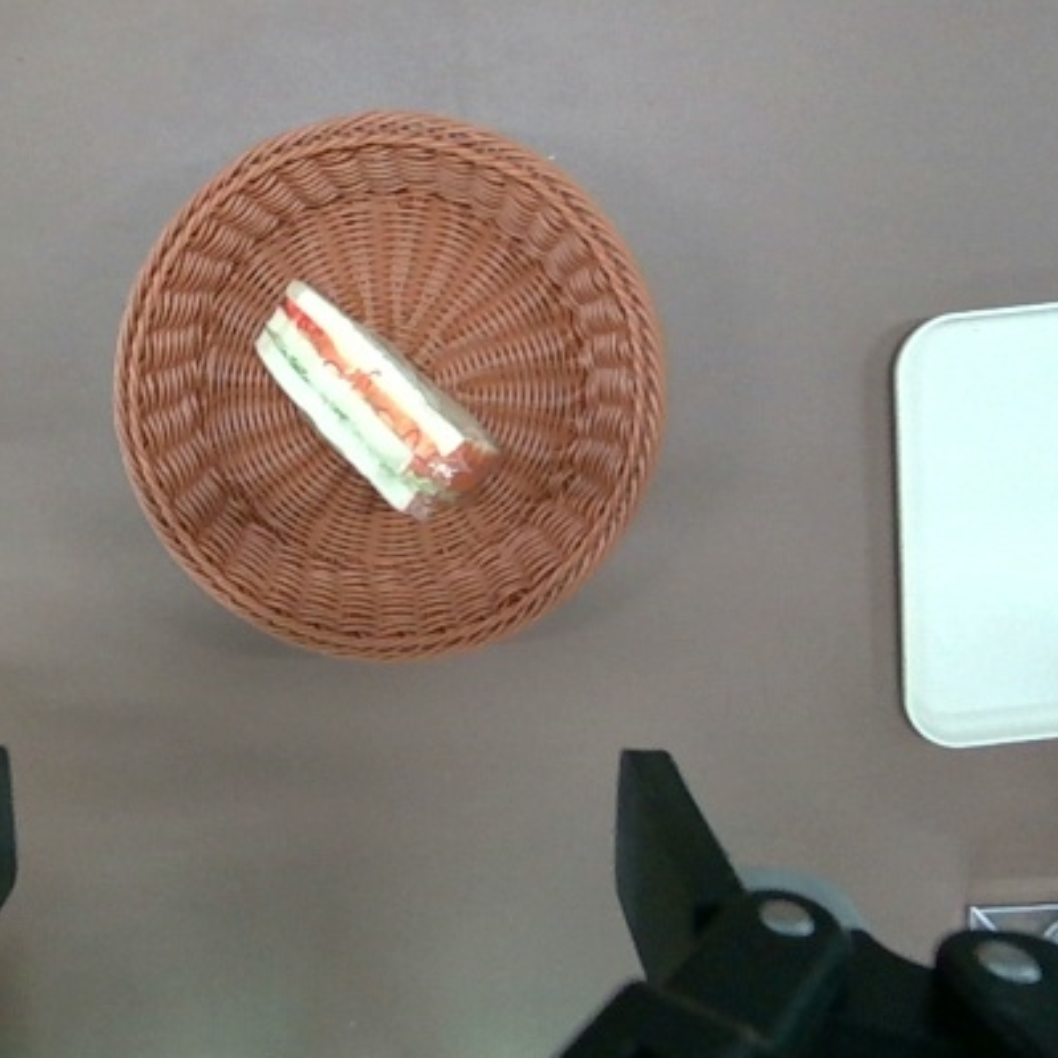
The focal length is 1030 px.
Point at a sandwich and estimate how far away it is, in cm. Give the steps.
Position in the image: (375, 404)
Endpoints: (327, 436), (404, 359)
Size in the image = sqrt((404 - 327)^2 + (436 - 359)^2) = 109 px
Real size ≈ 5.3 cm
Distance from the camera = focal length * real size / size in the image = 1030 * 5.3 / 109 = 50.1 cm
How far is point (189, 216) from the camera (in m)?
0.53
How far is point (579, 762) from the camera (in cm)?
63.6
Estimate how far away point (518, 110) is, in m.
0.57
